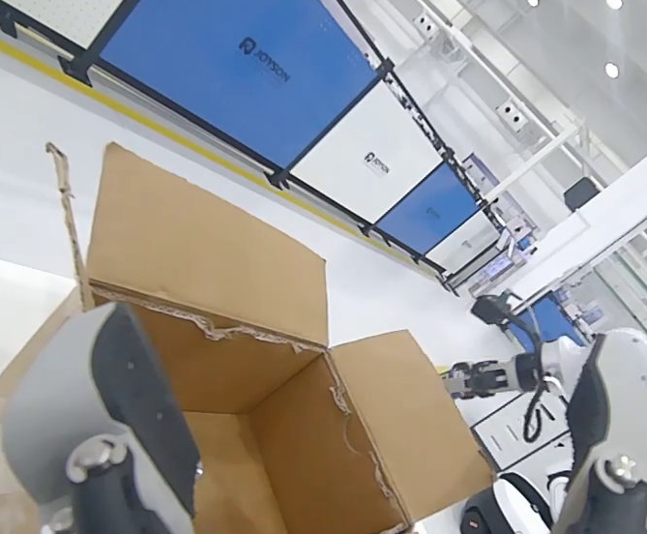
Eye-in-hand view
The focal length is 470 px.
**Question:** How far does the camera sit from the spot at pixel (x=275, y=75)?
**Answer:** About 2.68 metres.

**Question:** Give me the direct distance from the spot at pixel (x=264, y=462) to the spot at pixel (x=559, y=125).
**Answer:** approx 6.74 metres

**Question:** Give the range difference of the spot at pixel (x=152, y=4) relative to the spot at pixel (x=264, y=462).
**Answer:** My estimate is 1.60 metres.

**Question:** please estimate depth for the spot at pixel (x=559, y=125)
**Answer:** 6.10 metres from the camera.

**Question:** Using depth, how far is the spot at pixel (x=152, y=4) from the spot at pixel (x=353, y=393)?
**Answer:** Around 2.25 metres.

